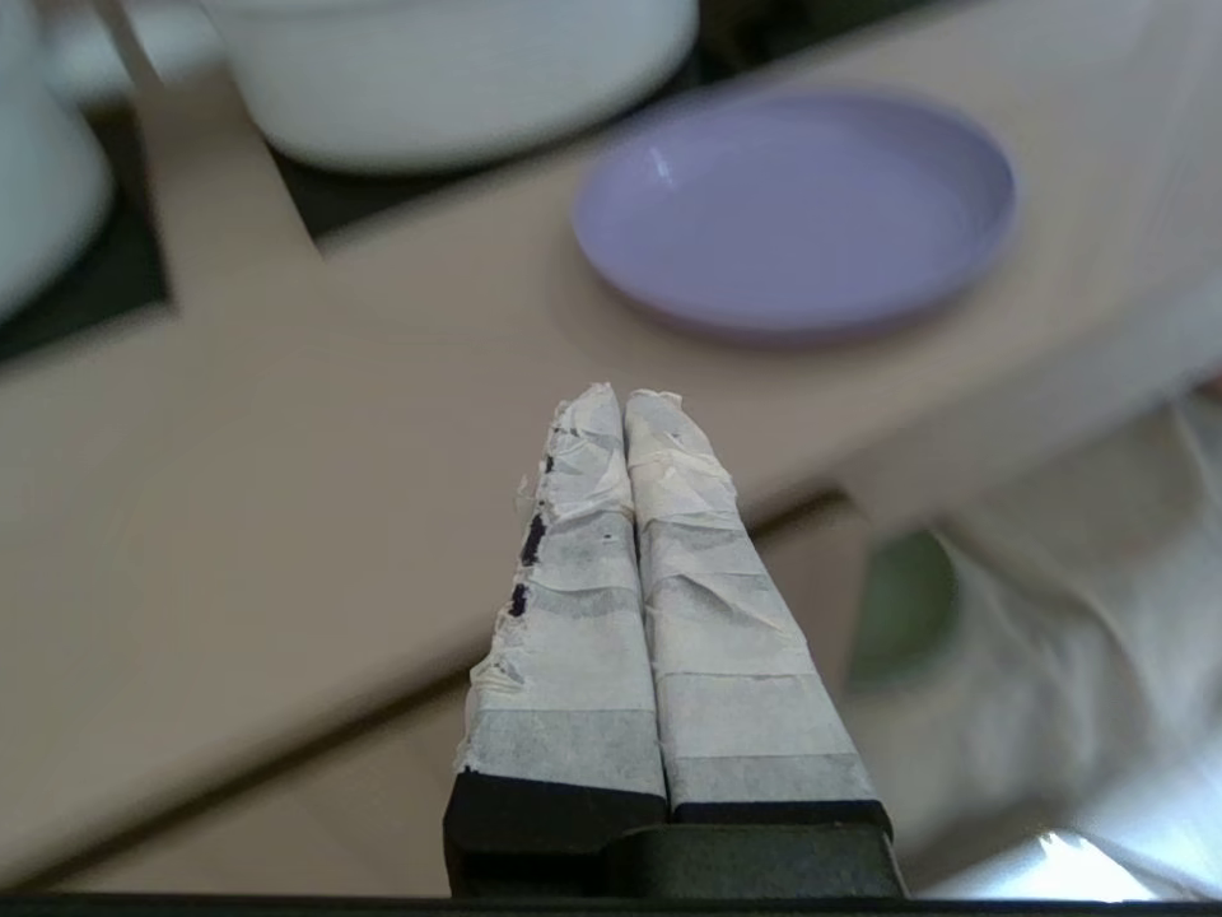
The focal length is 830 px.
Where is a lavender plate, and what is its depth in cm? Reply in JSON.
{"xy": [791, 214], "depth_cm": 40.7}
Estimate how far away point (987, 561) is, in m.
0.758
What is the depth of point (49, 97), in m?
0.475
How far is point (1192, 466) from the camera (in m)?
0.761
